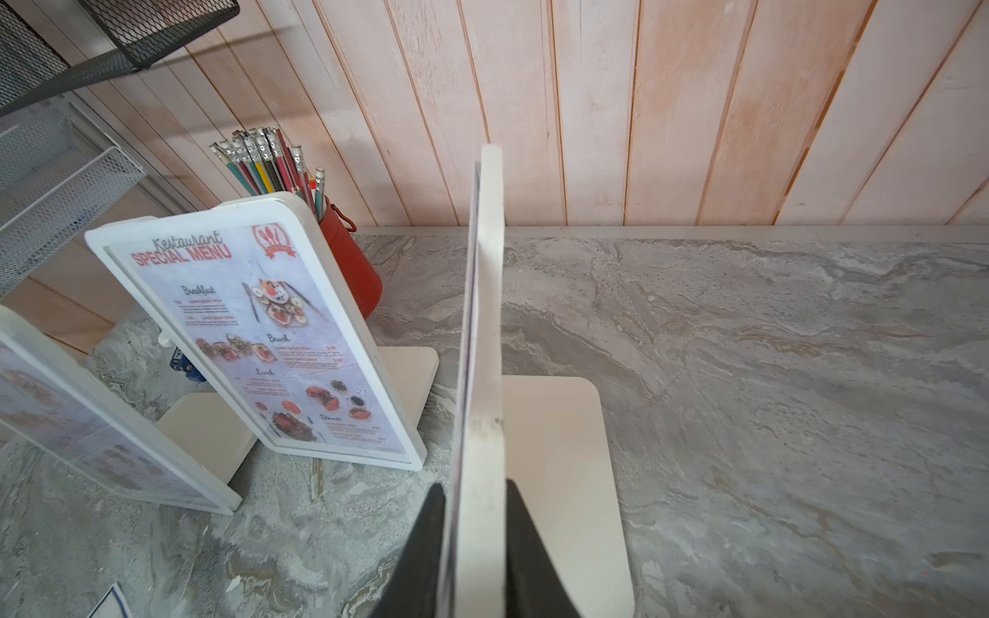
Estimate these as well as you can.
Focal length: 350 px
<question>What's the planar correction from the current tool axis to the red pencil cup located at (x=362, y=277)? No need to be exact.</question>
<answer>13cm to the left, 6cm down</answer>
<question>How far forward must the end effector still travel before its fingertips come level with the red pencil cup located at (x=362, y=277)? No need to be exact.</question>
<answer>30cm</answer>
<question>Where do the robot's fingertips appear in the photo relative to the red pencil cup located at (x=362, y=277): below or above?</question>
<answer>below</answer>
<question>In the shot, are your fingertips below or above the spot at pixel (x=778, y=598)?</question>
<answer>above</answer>
